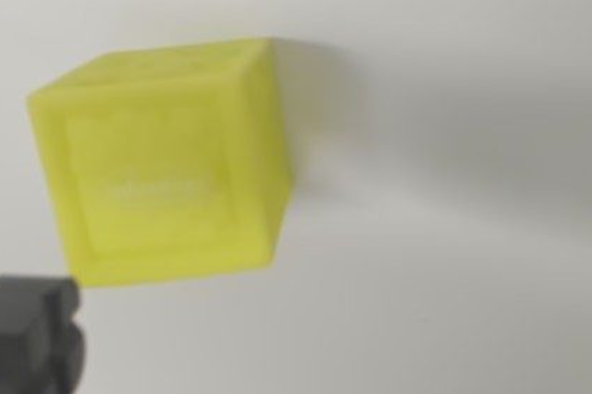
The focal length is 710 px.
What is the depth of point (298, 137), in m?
0.235
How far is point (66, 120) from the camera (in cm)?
18.3
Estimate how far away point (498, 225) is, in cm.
24.4
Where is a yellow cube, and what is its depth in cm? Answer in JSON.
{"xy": [164, 147], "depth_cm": 18.4}
